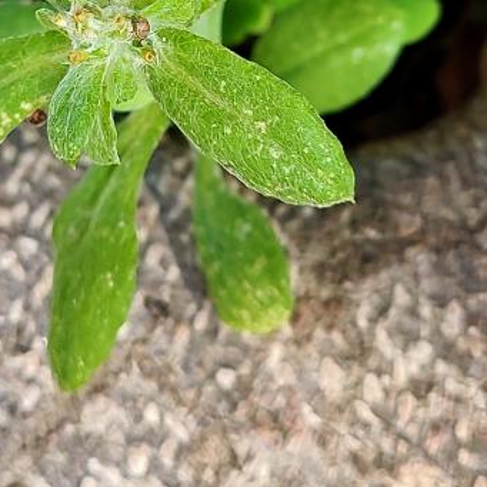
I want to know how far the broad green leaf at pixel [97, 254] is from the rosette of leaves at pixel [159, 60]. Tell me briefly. Roughly 1.2 inches.
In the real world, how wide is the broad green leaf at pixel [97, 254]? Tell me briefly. That'd be about 0.4 inches.
